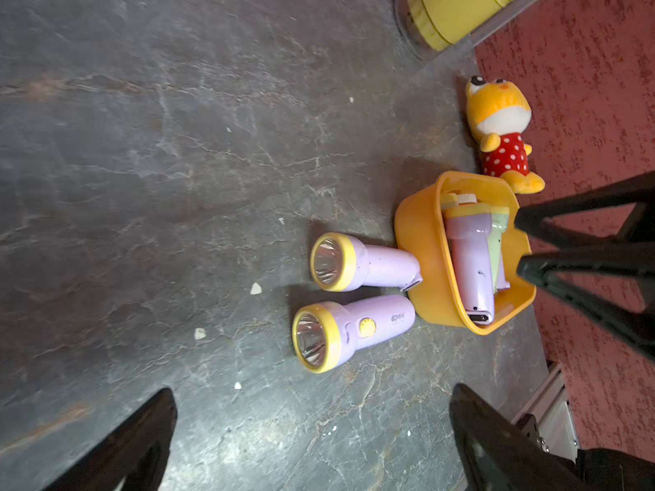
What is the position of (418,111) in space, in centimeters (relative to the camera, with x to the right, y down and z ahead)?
(13.6, -19.1, 42.5)

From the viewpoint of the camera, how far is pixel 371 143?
336 mm

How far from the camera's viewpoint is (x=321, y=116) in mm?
288

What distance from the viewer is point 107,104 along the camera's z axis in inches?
6.54

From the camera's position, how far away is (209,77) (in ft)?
0.71

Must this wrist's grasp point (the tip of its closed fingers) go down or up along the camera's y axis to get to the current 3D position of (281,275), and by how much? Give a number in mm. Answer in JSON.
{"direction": "up", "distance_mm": 26}

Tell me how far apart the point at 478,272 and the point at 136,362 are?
0.999ft

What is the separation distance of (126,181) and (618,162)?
760 mm

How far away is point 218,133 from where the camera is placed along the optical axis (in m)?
0.21

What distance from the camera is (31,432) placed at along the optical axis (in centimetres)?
12.3

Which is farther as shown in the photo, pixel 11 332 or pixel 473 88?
pixel 473 88

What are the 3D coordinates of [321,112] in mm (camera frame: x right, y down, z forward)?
(-7, -131, 289)

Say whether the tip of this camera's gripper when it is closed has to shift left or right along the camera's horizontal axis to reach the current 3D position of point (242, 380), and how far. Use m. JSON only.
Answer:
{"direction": "left", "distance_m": 0.055}

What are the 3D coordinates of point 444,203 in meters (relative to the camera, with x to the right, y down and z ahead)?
(0.138, -0.046, 0.334)

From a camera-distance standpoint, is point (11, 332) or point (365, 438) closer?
point (11, 332)

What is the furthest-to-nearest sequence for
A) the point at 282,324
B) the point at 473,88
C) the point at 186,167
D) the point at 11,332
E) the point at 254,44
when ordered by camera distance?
the point at 473,88, the point at 254,44, the point at 282,324, the point at 186,167, the point at 11,332

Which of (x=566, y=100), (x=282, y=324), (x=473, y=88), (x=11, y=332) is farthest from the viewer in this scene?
(x=566, y=100)

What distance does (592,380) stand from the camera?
57.5cm

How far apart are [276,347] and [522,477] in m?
0.17

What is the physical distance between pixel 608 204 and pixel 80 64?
333 millimetres

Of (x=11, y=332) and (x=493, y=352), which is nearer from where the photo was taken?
(x=11, y=332)

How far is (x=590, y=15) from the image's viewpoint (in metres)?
0.55

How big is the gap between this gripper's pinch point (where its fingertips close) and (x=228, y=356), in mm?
113

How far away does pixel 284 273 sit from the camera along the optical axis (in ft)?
0.74

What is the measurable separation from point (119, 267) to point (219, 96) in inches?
5.65

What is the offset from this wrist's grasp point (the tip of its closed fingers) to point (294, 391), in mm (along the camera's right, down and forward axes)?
(-21, 56, 118)

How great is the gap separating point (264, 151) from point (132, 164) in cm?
10.0
